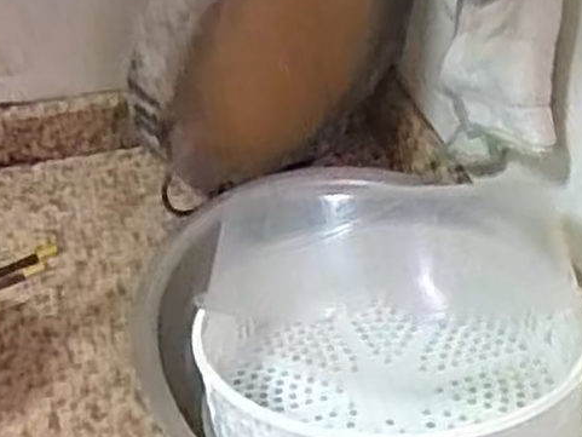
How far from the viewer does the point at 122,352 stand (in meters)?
0.66

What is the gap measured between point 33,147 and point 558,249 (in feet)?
1.36

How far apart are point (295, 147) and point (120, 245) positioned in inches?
7.56

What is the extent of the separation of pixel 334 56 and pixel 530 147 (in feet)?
0.64

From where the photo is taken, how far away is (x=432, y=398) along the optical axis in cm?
59.2

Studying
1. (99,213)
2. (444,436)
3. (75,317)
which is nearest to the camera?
(444,436)

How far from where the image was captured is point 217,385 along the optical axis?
52.6cm

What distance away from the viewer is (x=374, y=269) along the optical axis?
65.6cm

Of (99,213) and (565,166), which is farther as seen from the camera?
(99,213)

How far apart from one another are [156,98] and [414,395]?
0.26 metres

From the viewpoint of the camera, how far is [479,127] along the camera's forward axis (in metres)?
0.66

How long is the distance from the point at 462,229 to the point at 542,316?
2.99 inches

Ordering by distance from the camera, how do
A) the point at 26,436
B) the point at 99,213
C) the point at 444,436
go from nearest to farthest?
the point at 444,436, the point at 26,436, the point at 99,213

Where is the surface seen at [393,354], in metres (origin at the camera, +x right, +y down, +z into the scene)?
(0.068, 0.090, 0.629)

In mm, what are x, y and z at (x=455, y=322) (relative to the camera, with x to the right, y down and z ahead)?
(111, 70, 641)

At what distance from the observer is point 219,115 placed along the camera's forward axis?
0.78 m

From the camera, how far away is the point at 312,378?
0.61 m

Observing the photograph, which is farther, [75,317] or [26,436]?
[75,317]

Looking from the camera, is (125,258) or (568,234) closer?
(568,234)

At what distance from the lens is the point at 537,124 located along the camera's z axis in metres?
0.62

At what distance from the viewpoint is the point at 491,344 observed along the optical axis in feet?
2.07

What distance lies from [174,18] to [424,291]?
248mm

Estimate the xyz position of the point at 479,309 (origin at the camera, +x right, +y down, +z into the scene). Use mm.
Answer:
(126, 61, 638)
